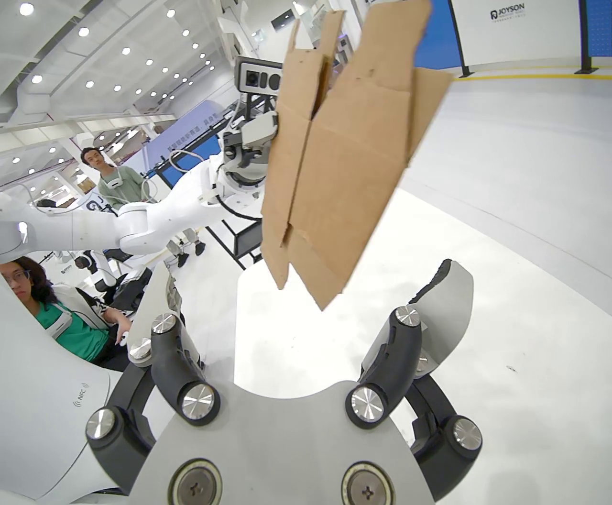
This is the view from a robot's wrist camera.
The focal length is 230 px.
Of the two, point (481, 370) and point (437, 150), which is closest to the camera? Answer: point (481, 370)
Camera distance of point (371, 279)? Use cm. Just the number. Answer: 50.5
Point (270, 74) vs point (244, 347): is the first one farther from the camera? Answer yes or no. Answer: No.
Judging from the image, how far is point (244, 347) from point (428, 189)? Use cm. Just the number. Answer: 172.9
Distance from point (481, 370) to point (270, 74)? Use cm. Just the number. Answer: 47.2
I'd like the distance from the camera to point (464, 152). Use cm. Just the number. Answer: 166.7
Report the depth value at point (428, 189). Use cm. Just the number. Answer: 166.2
